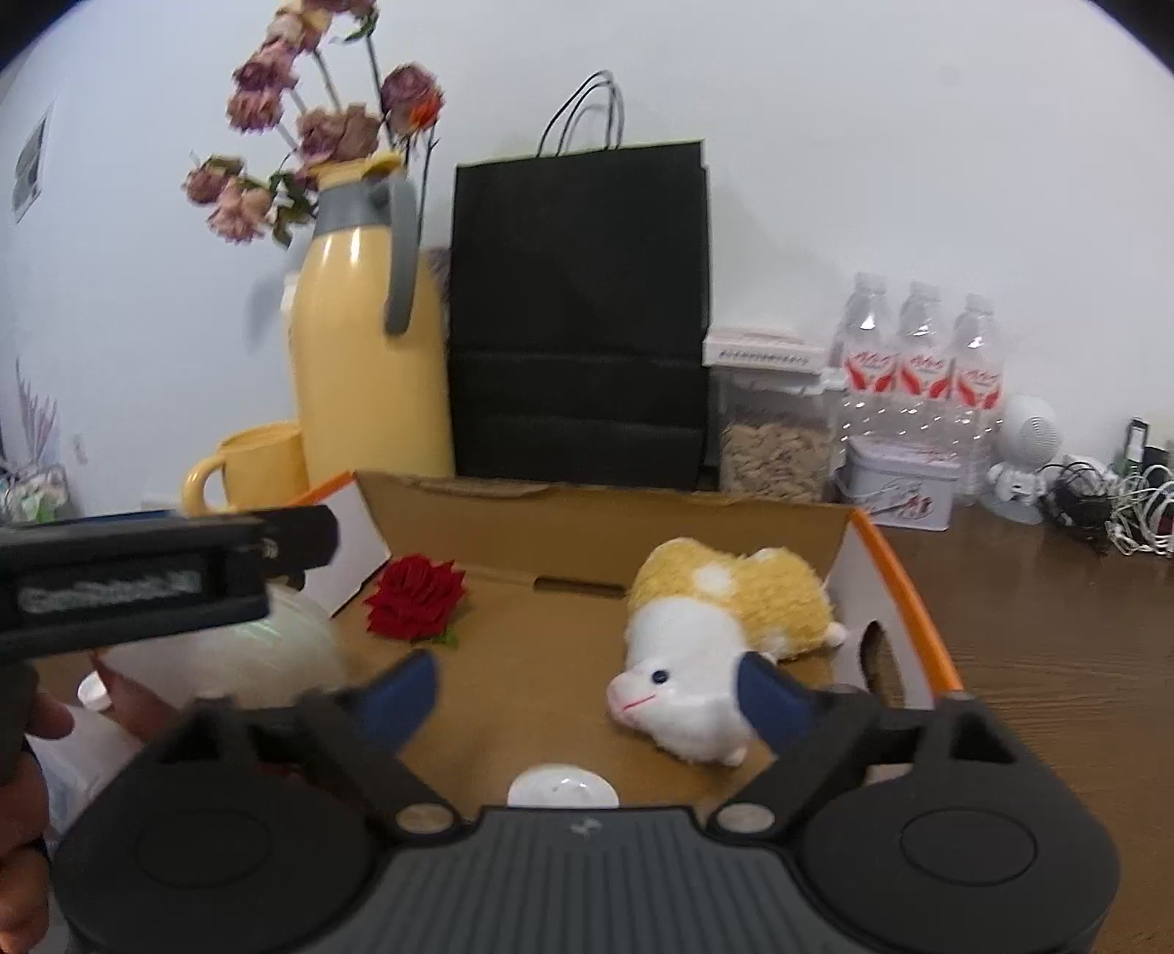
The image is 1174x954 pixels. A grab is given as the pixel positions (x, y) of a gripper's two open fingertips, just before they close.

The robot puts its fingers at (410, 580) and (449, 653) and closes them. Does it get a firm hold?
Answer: Yes

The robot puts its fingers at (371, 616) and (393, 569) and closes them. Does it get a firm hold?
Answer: No

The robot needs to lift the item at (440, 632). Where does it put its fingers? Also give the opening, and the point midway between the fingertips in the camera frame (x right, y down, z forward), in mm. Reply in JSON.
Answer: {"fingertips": [[351, 621], [484, 608]], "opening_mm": 79, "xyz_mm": [-98, 48, 299]}

